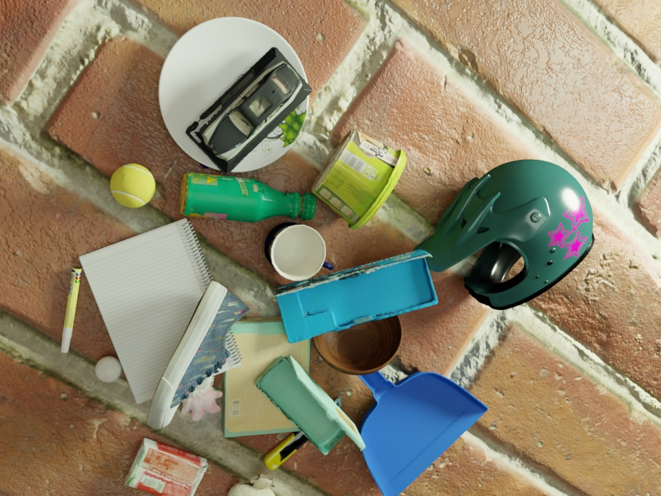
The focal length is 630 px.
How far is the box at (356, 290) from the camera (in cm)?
96.5
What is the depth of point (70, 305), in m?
0.96
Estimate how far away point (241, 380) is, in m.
1.02
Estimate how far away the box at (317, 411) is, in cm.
100.7
